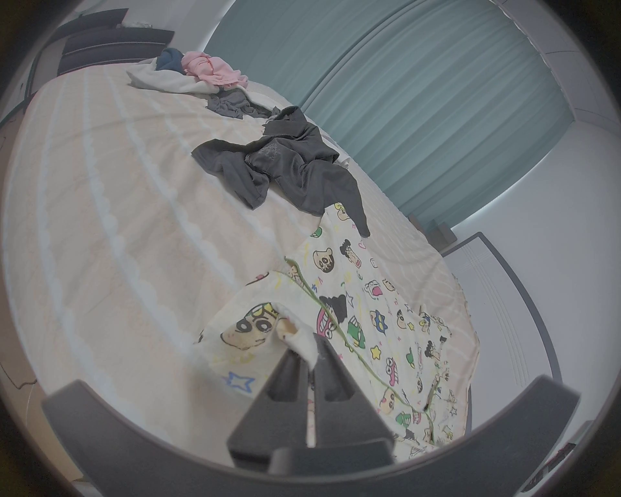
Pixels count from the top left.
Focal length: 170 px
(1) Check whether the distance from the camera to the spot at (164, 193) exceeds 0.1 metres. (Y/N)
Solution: Y
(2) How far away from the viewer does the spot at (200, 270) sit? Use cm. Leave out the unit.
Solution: 14.9
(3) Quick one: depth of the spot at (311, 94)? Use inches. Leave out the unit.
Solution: 42.7
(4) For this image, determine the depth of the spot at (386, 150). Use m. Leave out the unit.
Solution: 1.183
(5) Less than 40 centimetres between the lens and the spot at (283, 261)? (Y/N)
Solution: Y
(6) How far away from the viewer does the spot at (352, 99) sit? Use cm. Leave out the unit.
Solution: 103.5
